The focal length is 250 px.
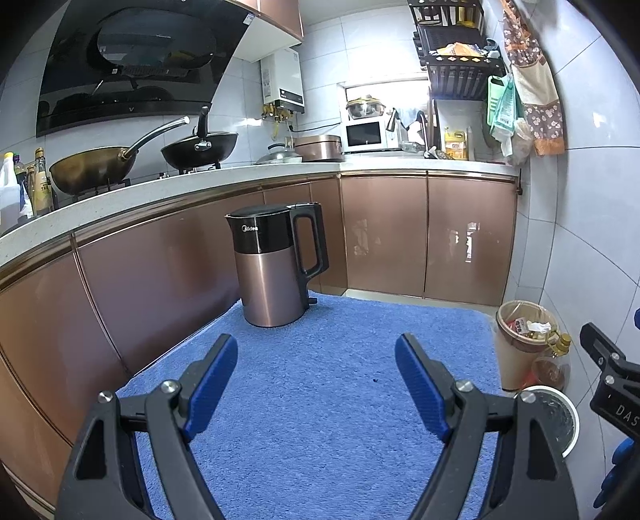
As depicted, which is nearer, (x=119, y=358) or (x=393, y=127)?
(x=119, y=358)

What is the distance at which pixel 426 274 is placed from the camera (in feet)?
3.879

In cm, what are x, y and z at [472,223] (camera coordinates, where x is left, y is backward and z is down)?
(-73.3, -97.3, -21.9)

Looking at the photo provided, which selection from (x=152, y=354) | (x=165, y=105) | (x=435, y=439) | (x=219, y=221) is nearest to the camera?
(x=435, y=439)

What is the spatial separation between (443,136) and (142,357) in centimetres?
182.3

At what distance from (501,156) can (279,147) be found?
1351 mm

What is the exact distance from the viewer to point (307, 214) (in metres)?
0.479

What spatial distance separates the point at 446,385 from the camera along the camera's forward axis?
2.70 inches

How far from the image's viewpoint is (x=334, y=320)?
1.666 ft

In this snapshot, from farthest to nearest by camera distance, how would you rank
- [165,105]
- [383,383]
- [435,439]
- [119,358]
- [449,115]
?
[449,115] → [165,105] → [119,358] → [383,383] → [435,439]

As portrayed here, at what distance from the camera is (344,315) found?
526 millimetres

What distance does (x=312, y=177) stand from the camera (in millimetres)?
985

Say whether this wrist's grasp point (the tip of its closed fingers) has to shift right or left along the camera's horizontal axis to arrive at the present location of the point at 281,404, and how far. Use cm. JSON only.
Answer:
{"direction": "left", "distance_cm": 5.0}

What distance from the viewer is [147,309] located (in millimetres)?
436

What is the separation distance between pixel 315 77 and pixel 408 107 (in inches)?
32.56

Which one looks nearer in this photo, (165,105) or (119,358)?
(119,358)

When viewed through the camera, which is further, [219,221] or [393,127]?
[393,127]

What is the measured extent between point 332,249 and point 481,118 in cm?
133.0

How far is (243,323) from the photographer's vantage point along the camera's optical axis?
52.3 centimetres

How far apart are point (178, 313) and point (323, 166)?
2.794 feet

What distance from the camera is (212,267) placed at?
597 mm

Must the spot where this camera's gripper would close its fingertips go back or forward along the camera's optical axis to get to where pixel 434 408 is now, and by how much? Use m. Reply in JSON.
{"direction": "back", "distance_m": 0.066}

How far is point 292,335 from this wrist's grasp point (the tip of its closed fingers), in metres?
0.359

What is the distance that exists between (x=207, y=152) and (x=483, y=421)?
0.963 meters

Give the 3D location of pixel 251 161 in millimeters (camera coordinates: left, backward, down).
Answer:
(405, -1387, -670)

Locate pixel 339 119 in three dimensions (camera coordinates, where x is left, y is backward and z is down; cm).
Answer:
(-17.2, -157.4, -111.8)

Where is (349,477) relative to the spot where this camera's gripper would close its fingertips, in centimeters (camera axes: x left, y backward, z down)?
(-3.6, -6.7, 19.6)
